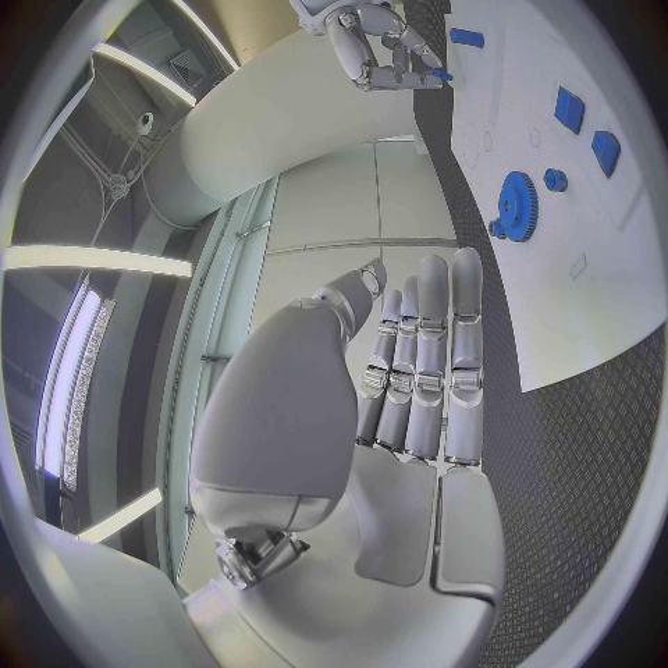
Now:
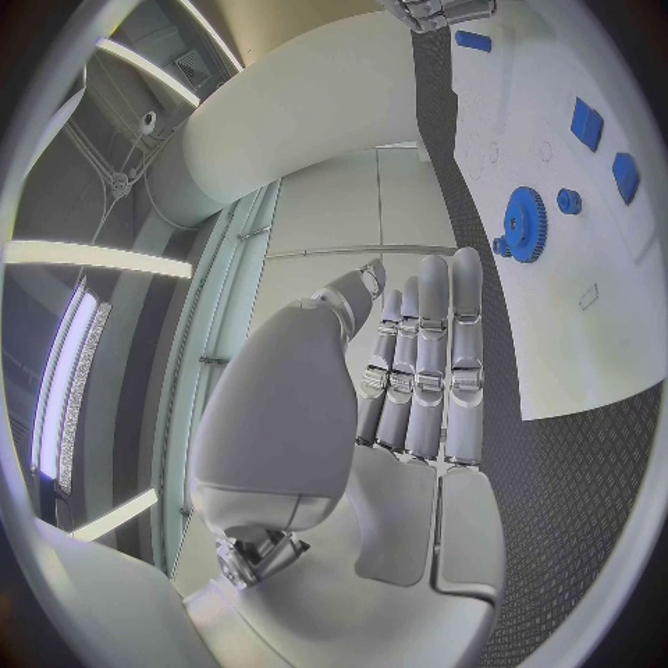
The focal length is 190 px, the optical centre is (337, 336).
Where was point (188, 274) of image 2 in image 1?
[188, 273]
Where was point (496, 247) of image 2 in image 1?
[491, 229]
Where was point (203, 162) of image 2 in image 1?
[202, 160]
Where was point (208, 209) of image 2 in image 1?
[206, 208]
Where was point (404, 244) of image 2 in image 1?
[403, 236]
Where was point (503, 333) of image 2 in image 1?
[501, 312]
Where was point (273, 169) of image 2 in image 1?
[271, 165]
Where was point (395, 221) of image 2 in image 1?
[394, 215]
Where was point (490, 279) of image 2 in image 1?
[487, 262]
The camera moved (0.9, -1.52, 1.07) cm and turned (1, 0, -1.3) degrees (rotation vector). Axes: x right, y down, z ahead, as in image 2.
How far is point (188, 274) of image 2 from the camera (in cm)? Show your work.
Match in image 1: (188, 273)
Lens distortion: too large to triangulate
Depth: about 141.2 cm
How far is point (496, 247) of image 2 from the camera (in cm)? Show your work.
Match in image 1: (491, 229)
Lens distortion: too large to triangulate
Depth: about 16.5 cm
